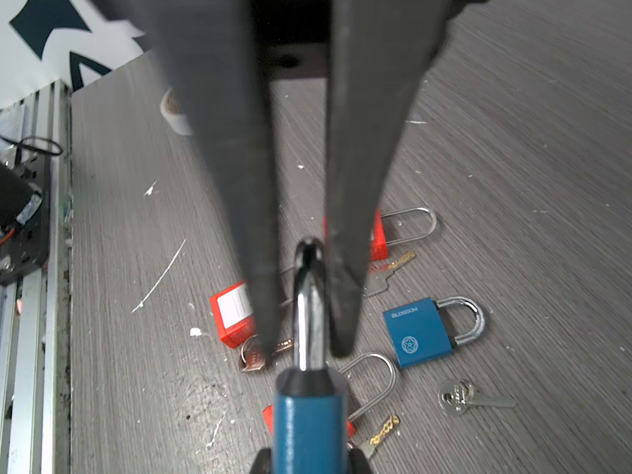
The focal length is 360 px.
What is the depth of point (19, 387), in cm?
32.0
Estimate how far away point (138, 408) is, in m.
0.28
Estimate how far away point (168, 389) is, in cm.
28.0
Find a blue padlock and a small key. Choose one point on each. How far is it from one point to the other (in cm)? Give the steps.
Blue padlock: at (416, 328), depth: about 23.7 cm
Small key: at (459, 396), depth: about 22.1 cm
Difference in the image plane: about 4.2 cm
Depth difference = 23.7 - 22.1 = 1.6 cm
Total distance = sqrt(difference in the image plane^2 + depth difference^2) = sqrt(4.2^2 + 1.6^2) = 4.5 cm
